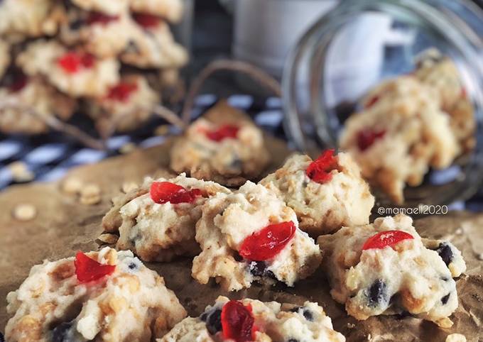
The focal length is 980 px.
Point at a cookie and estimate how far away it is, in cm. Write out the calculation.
Pixel: (391, 271)
Opposite edges: (323, 252), (455, 288)
Size in the image = sqrt((455 - 323)^2 + (288 - 252)^2) = 137 px
True size ≈ 4.2 cm
Distance from the camera = focal length * true size / size in the image = 980 * 4.2 / 137 = 30.0 cm
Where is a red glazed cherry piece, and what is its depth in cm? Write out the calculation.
Pixel: (268, 241)
Opposite edges: (241, 255), (295, 226)
Size in the image = sqrt((295 - 241)^2 + (255 - 226)^2) = 61 px
True size ≈ 1.8 cm
Distance from the camera = focal length * true size / size in the image = 980 * 1.8 / 61 = 28.9 cm
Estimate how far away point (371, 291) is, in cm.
29.4
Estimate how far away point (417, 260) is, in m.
0.30
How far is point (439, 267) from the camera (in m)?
0.30
